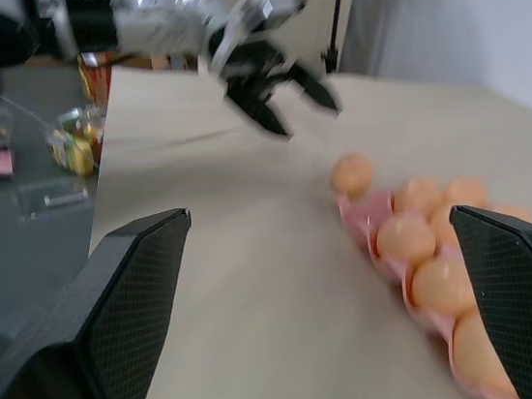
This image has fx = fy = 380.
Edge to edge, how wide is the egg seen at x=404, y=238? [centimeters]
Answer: The egg seen at x=404, y=238: about 4.0cm.
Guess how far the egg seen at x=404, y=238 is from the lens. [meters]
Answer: 0.264m or so.
